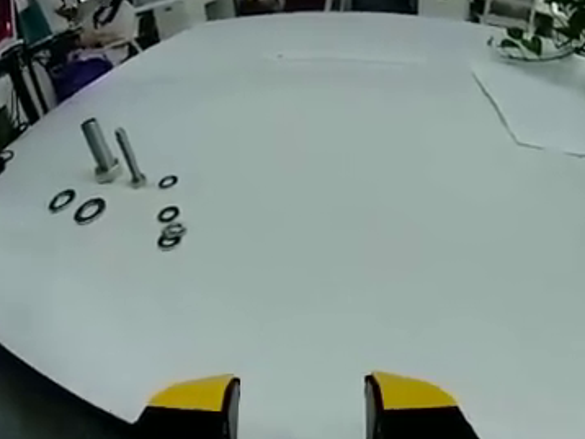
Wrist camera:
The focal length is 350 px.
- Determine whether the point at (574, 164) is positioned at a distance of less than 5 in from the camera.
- No.
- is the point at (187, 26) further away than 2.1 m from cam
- Yes.
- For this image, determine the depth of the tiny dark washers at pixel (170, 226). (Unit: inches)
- 10.3 in.
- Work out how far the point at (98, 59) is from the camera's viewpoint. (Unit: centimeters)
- 182.5 cm.
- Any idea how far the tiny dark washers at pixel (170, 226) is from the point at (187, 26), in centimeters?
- 357.2 cm.
